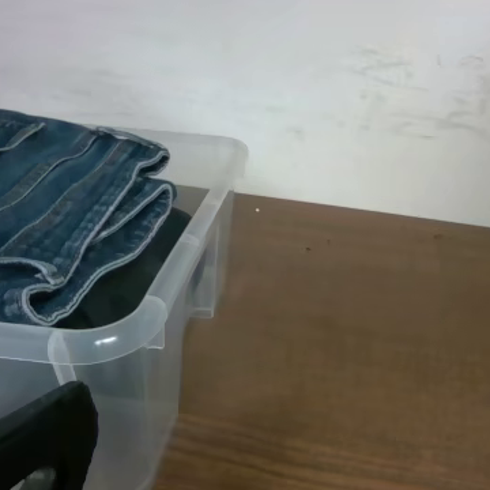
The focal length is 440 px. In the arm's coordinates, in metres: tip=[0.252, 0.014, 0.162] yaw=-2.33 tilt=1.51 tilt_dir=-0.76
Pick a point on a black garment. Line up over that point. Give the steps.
Black garment: at (113, 298)
Where the gripper would land: below the image
Gap right in the image ≈ -0.104 m
Gap up in the image ≈ 0.140 m
Image right, in the arm's axes = (cos(yaw), sin(yaw)) = (cos(-2.33), sin(-2.33)) = (-0.688, -0.725)
Image up, in the arm's axes = (-sin(yaw), cos(yaw)) = (0.725, -0.688)
Move = gap right × image right + gap up × image up = -0.104 × (-0.688, -0.725) + 0.140 × (0.725, -0.688) = (0.173, -0.021) m
Goal = tip + move = (0.252, 0.014) + (0.173, -0.021) = (0.425, -0.007) m
Length of the move = √(0.173² + (-0.021)²) = 0.174 m
Lined up already (within 0.02 m)? 0.174 ≥ 0.02, so no
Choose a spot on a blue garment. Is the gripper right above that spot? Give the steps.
Blue garment: at (34, 204)
Where the gripper would land: below the image
Gap right in the image ≈ -0.169 m
Gap up in the image ≈ 0.187 m
Image right, in the arm's axes = (cos(yaw), sin(yaw)) = (cos(-2.33), sin(-2.33)) = (-0.688, -0.725)
Image up, in the arm's axes = (-sin(yaw), cos(yaw)) = (0.725, -0.688)
Move = gap right × image right + gap up × image up = -0.169 × (-0.688, -0.725) + 0.187 × (0.725, -0.688) = (0.252, -0.006) m
Goal = tip + move = (0.252, 0.014) + (0.252, -0.006) = (0.504, 0.008) m
Length of the move = √(0.252² + (-0.006)²) = 0.252 m
Lined up (within 0.02 m)? 0.252 ≥ 0.02, so no
